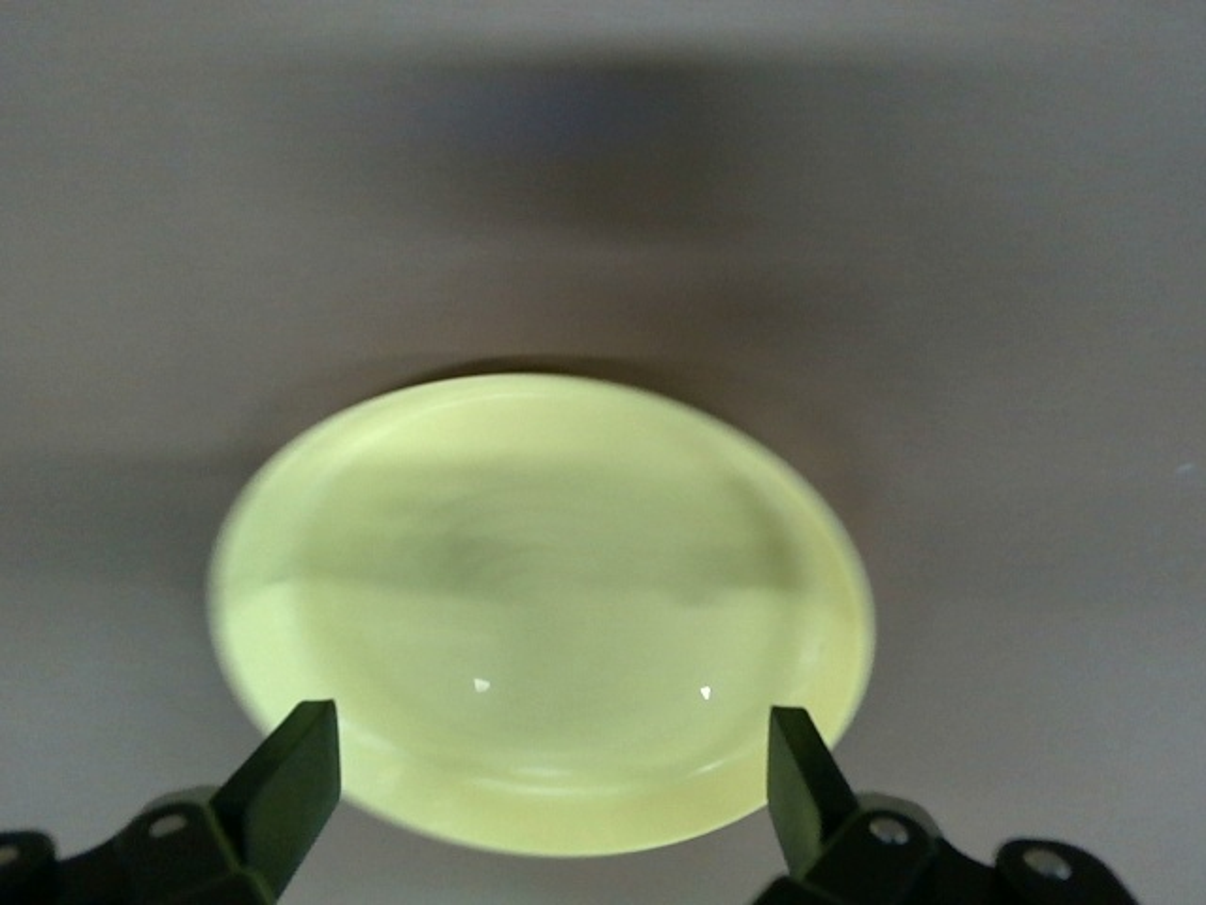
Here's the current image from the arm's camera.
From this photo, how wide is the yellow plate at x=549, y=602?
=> 18.7 cm
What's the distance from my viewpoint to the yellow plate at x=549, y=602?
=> 22.2 cm
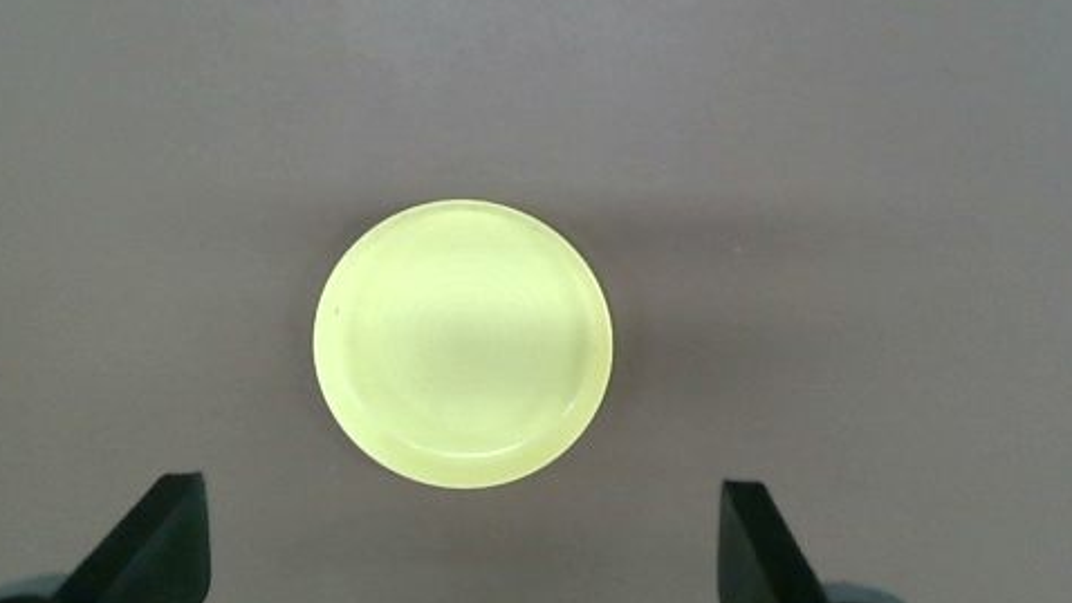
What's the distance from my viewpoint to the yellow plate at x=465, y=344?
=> 55.1 cm
